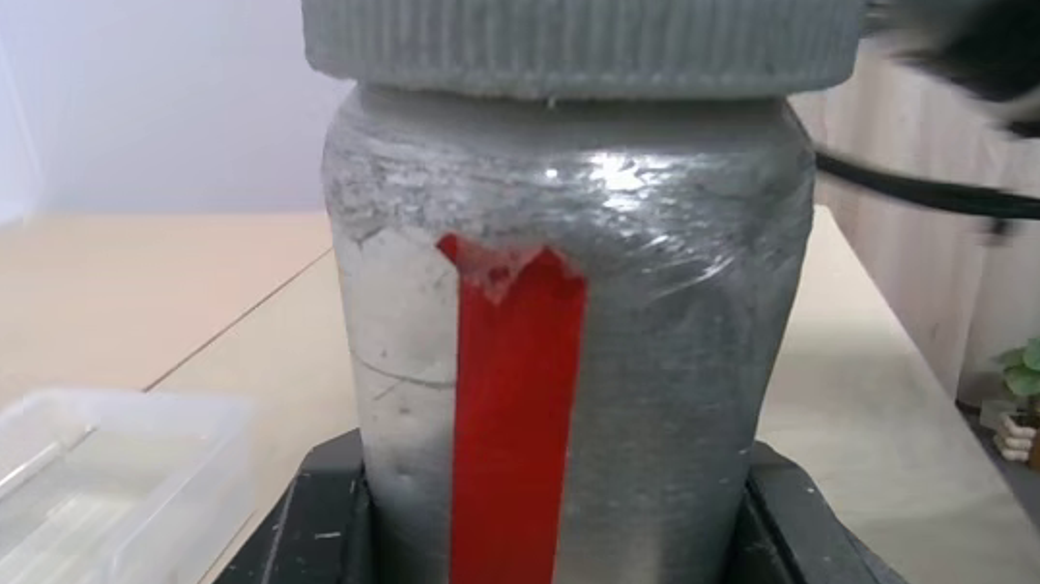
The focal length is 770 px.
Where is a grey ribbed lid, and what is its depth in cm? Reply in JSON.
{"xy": [580, 20], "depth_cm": 5.4}
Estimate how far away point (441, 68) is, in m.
0.057
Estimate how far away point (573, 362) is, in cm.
6.0
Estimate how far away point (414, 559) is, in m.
0.077
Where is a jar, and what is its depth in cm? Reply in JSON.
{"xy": [561, 515], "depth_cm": 6.6}
